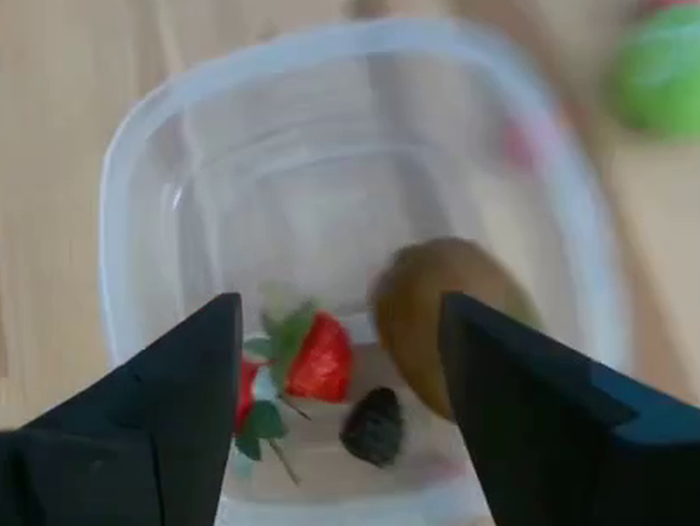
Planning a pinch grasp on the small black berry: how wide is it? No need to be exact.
~22 mm
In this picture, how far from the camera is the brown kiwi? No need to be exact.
~192 mm
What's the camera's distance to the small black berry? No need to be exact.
~211 mm
